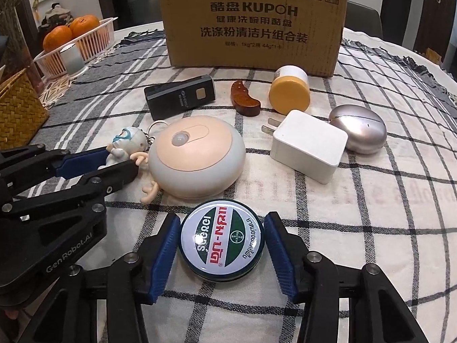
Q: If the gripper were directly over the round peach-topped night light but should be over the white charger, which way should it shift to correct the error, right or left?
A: right
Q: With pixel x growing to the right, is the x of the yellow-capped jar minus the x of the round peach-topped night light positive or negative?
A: positive
